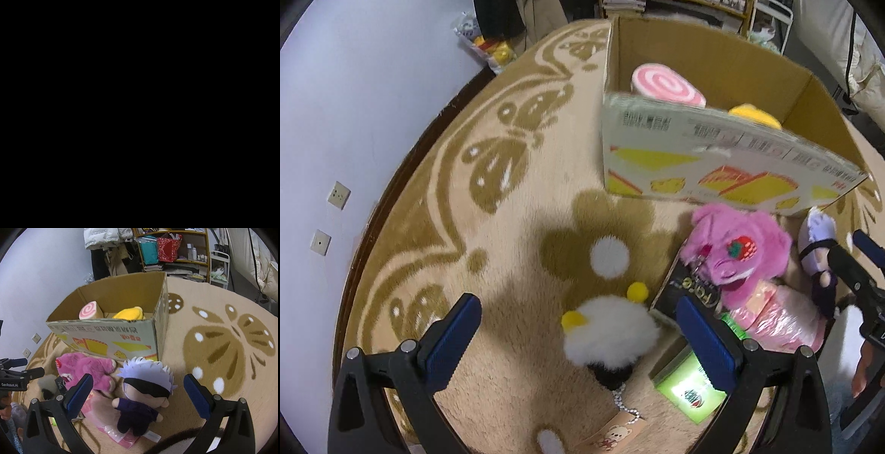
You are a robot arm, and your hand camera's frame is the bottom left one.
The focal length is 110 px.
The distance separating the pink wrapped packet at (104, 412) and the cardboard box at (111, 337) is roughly 10.9 cm.
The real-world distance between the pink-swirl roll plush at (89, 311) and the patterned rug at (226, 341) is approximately 31.9 cm.
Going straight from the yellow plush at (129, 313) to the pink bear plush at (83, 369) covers 13.4 cm.
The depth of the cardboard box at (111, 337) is 13.5 cm.
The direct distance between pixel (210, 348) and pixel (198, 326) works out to 6.1 cm.
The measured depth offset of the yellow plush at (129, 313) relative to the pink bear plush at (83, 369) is 6.3 cm.
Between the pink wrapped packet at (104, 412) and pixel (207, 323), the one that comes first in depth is the pink wrapped packet at (104, 412).
